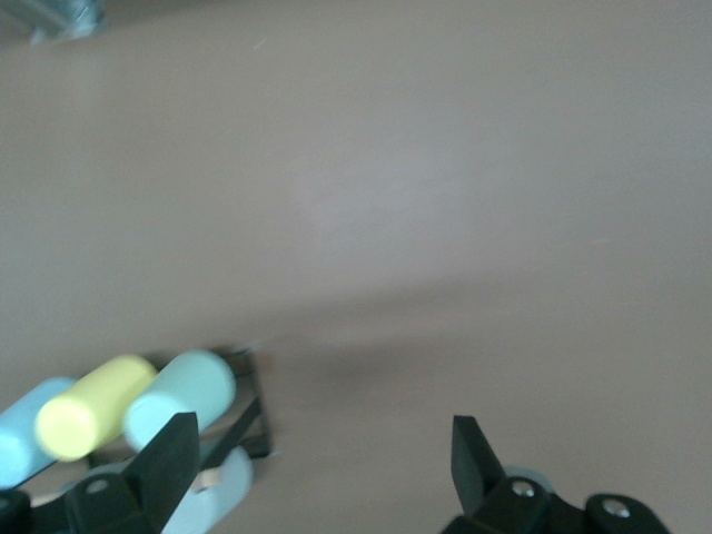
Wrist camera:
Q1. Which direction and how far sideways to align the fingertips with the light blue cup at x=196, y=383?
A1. Left: 14.0 centimeters.

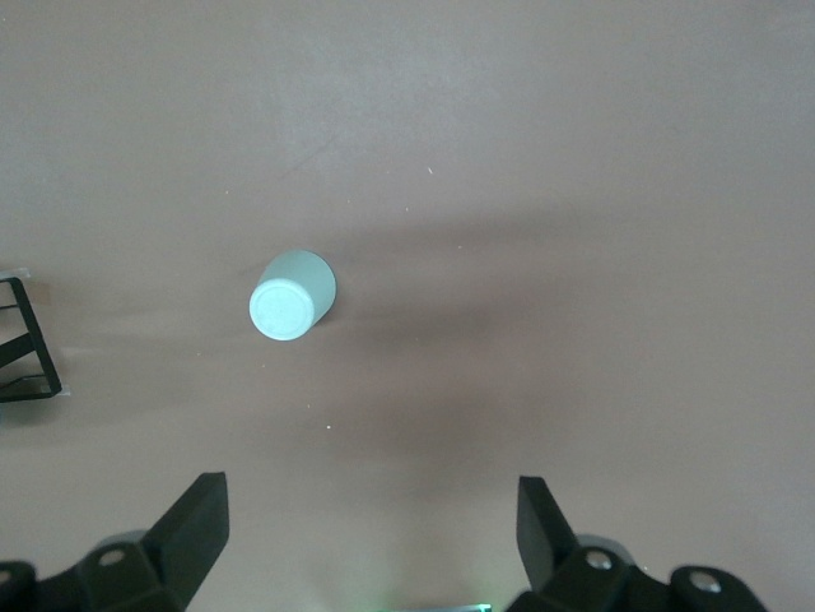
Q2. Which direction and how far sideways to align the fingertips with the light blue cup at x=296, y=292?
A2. Left: 8.4 centimeters.

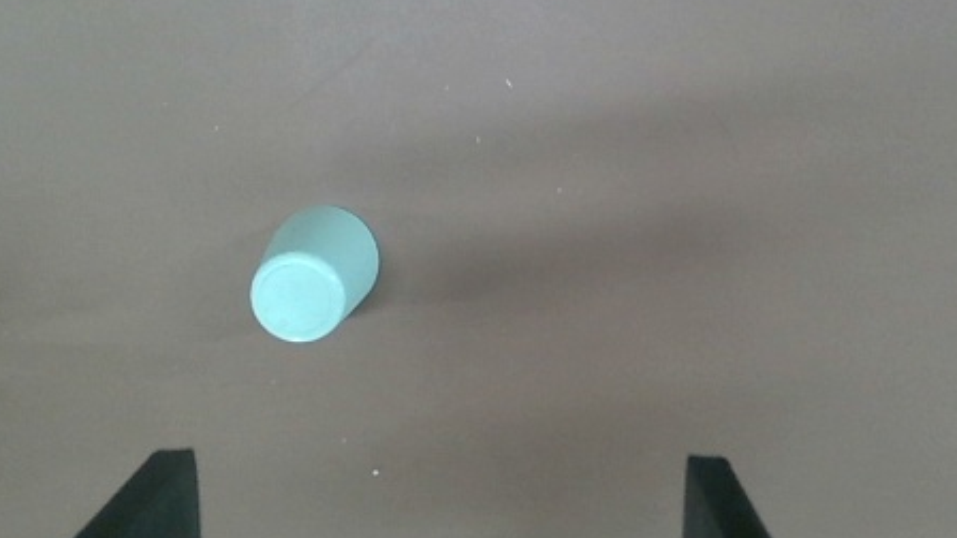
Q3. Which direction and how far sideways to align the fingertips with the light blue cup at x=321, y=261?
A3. Left: 9.4 centimeters.

